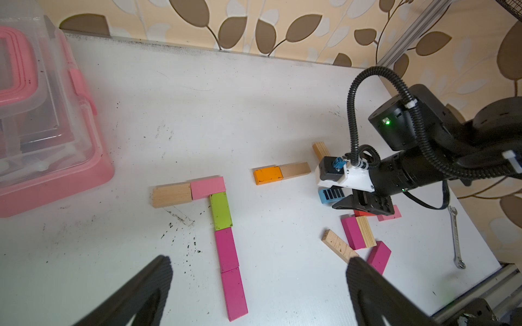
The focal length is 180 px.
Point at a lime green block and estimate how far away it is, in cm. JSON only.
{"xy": [221, 210], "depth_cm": 32.0}
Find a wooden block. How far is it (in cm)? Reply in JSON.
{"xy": [295, 171], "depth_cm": 40.4}
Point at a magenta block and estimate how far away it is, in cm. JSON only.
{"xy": [226, 250], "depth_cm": 29.7}
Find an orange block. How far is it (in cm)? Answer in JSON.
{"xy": [268, 175], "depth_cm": 37.8}
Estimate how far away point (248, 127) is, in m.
0.435
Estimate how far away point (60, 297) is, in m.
0.231
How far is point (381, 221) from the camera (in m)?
0.427
